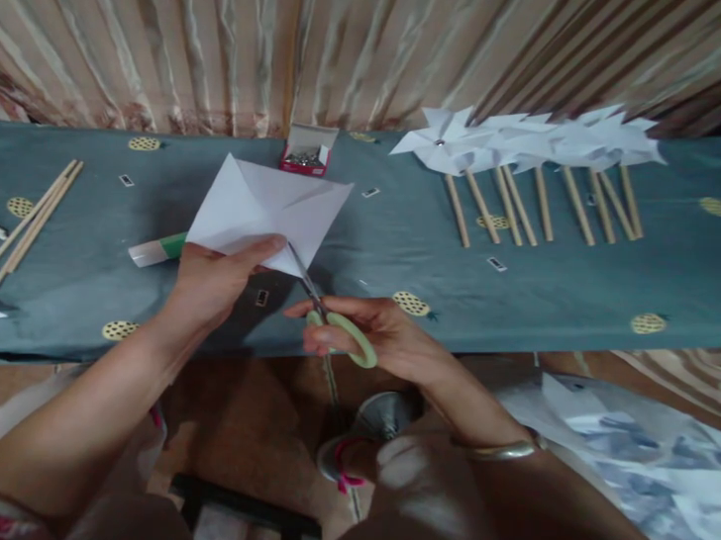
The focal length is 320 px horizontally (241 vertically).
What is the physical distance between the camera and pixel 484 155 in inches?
18.79

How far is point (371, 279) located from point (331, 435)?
0.55 meters

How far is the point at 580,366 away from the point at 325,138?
0.99 meters

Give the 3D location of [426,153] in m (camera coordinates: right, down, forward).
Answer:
(0.076, -0.195, 0.452)

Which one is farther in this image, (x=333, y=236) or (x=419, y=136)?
(x=419, y=136)

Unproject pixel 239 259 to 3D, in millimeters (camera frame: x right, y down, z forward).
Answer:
(-81, -10, 207)

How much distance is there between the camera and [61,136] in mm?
299

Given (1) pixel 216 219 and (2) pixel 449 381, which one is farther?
(2) pixel 449 381

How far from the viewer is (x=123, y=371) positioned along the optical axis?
0.16 m

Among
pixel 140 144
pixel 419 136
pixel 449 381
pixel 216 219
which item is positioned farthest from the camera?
pixel 419 136

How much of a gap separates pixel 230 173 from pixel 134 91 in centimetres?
64.0

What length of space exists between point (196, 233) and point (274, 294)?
0.435ft

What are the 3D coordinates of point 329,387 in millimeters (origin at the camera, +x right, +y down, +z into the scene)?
(-68, 340, 716)

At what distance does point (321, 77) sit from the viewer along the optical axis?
60.8 cm

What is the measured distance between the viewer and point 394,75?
67.1 centimetres

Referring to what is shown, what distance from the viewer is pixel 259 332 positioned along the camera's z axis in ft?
0.97

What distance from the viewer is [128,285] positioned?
263mm

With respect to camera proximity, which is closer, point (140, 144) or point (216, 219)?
point (216, 219)

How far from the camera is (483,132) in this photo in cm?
47.5

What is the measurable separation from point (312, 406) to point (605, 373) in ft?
2.45

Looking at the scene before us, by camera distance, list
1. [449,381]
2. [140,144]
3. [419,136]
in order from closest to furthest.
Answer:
1. [449,381]
2. [140,144]
3. [419,136]

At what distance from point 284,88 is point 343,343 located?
672 mm

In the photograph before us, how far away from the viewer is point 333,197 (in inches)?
9.92
